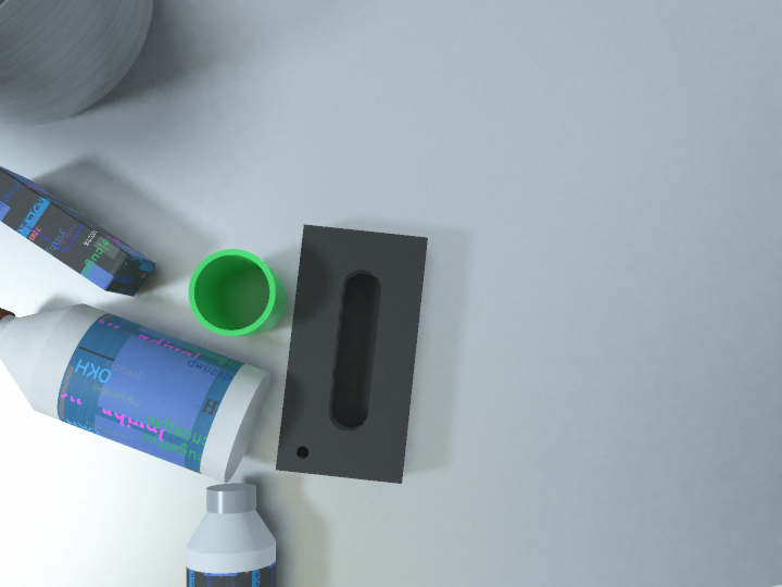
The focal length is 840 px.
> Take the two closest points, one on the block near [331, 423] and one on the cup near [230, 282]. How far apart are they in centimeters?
0.7 cm
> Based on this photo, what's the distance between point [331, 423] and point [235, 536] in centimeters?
8.5 cm
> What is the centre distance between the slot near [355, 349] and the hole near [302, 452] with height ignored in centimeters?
6.9 cm
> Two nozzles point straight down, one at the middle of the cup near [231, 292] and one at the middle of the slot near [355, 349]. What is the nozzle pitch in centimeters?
7.6 cm
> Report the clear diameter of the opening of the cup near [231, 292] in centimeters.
4.3 cm
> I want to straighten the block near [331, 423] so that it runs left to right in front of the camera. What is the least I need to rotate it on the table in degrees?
84°
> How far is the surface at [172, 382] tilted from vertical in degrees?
67°
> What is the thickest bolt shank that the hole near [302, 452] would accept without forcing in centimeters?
0.7 cm
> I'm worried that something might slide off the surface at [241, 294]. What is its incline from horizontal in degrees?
0°
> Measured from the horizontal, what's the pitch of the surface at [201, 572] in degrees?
30°
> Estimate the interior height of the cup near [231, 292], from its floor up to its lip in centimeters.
6.2 cm
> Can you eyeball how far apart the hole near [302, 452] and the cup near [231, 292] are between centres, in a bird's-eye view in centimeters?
10.1 cm
